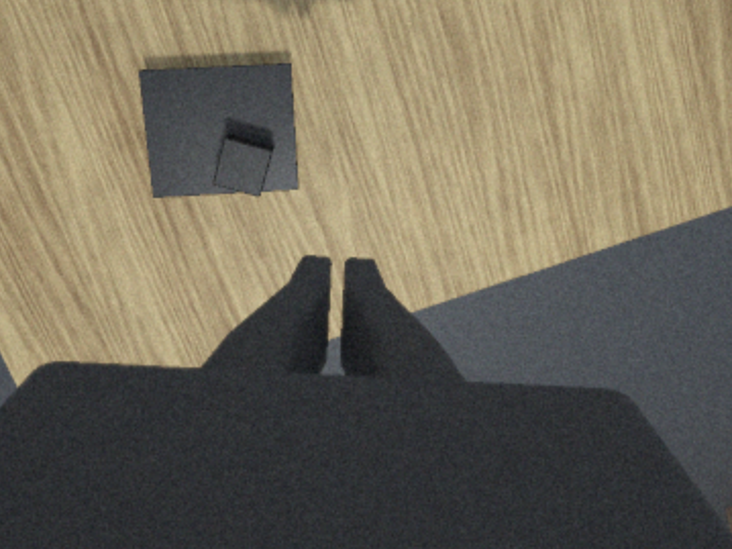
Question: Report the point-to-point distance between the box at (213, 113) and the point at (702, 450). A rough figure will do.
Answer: around 59 inches

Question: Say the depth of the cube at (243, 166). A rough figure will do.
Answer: around 15 inches

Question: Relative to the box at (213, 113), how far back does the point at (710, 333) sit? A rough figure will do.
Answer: around 39 inches

